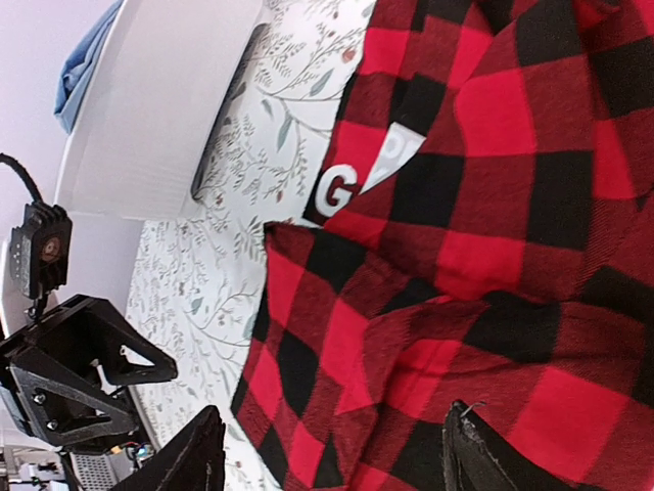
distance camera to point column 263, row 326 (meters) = 0.24
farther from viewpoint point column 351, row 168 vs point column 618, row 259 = point column 351, row 168
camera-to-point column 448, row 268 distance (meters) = 0.15
